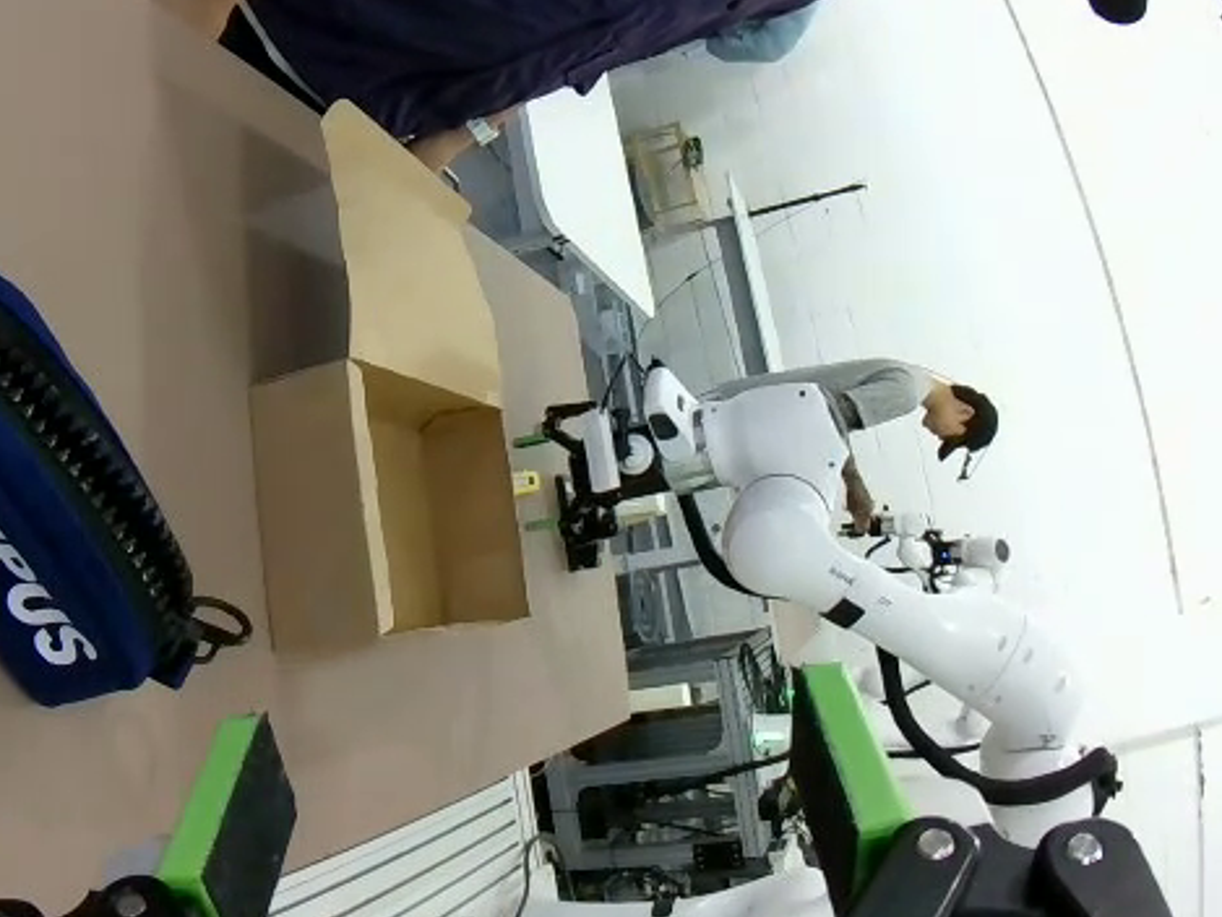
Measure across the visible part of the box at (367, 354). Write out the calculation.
Physical size: about 41.2 cm
Edges: (338, 105), (401, 630)
Size in the image = sqrt((401 - 338)^2 + (630 - 105)^2) = 529 px
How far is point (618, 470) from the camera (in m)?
0.91
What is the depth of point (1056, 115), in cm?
381.1
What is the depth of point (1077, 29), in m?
3.75
